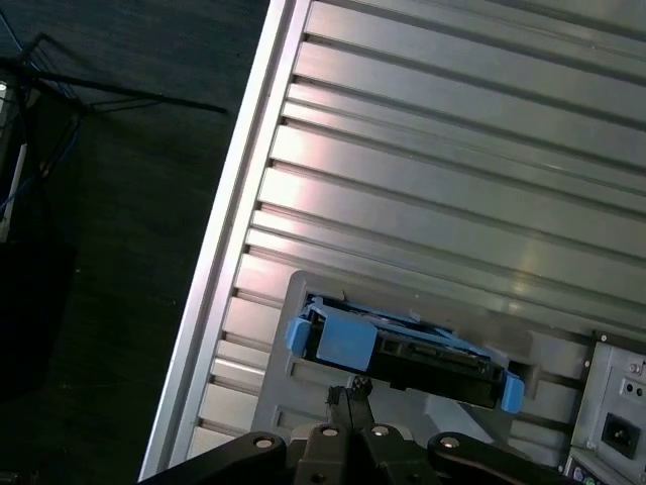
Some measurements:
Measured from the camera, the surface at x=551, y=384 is 0.349 metres away.
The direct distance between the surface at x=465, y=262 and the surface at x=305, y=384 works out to 0.176 metres.
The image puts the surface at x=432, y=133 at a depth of 0.356 metres.
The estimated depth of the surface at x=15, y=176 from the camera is 0.982 metres.
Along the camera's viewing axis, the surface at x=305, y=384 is 0.340 metres out.
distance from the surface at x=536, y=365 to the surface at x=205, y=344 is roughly 0.273 metres
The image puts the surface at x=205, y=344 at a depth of 0.351 metres.
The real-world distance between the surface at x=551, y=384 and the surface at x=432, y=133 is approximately 0.245 metres.
